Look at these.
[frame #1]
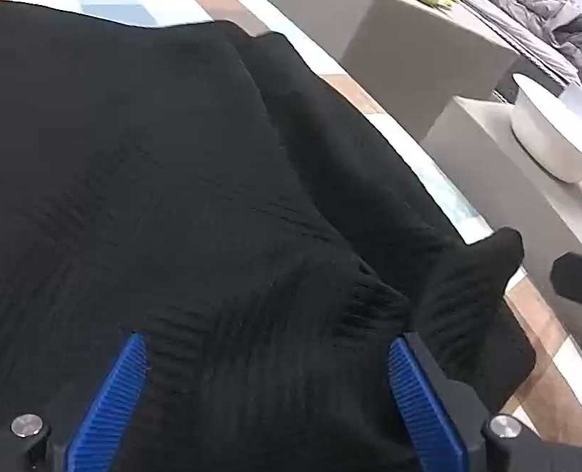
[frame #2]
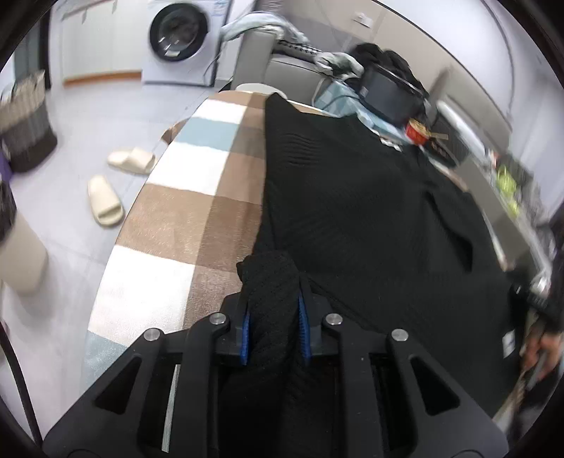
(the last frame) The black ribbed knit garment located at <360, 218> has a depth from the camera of 0.21m.
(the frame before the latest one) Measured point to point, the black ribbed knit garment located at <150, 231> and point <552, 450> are 0.20m apart.
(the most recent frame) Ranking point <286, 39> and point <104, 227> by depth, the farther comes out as point <286, 39>.
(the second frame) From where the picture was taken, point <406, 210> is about 0.25m away.
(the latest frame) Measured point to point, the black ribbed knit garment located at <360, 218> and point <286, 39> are 1.71m apart.
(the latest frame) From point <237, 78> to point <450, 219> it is 1.60m.
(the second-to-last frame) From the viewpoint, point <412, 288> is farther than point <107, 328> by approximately 0.09m.
